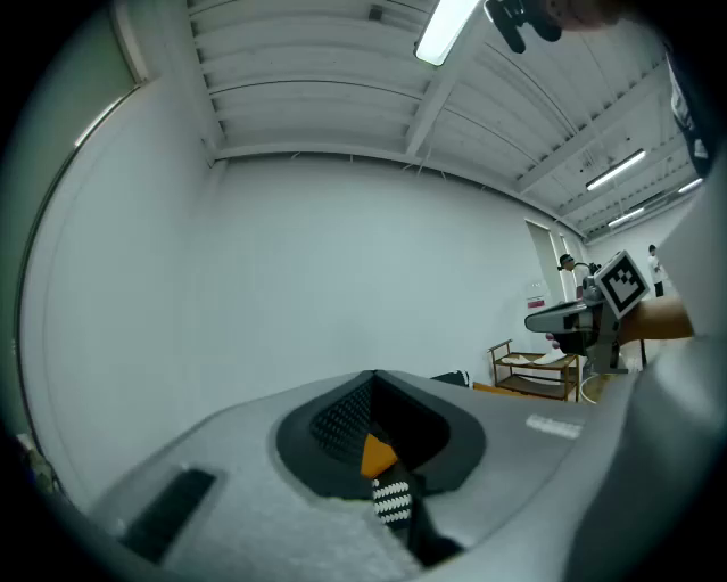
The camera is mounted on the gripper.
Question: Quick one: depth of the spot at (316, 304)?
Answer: 1.23 meters.

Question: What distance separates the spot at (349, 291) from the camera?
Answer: 1.30 meters.

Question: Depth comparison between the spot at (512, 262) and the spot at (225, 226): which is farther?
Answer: The spot at (512, 262).

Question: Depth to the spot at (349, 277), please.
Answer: 1.32 meters.

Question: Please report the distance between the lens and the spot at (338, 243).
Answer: 1.37 meters.

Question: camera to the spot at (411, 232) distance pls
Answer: 1.52 meters.

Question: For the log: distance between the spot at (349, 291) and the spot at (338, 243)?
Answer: 0.41 meters.

